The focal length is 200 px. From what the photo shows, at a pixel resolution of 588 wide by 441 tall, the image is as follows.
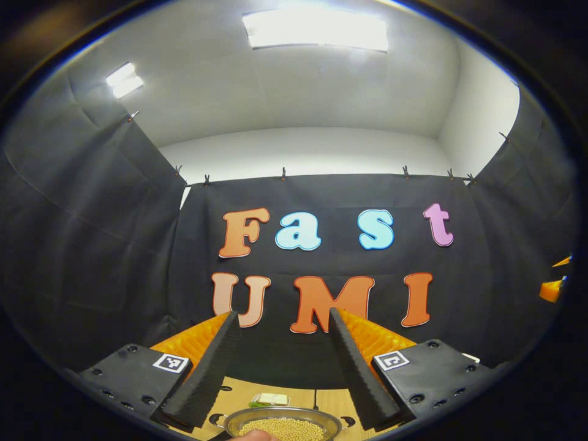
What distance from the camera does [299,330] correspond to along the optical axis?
73.7 centimetres

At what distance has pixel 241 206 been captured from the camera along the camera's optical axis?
115.8cm

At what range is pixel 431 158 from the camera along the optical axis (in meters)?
1.71

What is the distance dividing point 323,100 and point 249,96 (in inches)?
30.84

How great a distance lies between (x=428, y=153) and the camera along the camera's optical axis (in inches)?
68.98

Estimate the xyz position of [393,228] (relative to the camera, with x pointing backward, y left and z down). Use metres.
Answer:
(-0.918, -0.514, 0.043)

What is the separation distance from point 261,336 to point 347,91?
2349 millimetres

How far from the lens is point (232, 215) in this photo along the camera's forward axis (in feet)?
3.71

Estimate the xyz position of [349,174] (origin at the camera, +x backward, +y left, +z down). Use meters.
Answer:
(-1.148, -0.345, -0.318)

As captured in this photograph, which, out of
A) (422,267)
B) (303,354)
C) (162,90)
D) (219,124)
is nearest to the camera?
(303,354)

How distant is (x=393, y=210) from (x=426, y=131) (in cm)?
190.2

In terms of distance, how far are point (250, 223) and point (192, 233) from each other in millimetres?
386

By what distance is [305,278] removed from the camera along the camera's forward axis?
0.86 metres

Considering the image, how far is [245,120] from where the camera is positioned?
2017mm

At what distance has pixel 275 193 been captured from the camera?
3.818 ft

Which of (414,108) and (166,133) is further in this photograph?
(166,133)

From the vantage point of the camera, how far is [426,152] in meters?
1.76

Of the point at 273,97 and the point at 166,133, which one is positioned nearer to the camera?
the point at 273,97

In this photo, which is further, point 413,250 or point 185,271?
point 185,271

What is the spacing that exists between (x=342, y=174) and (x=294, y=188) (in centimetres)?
31.7

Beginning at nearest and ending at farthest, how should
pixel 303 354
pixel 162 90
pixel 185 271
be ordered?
pixel 303 354
pixel 185 271
pixel 162 90

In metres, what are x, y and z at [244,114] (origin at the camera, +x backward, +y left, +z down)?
(-1.905, 0.541, -1.399)

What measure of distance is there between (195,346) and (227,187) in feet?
4.24
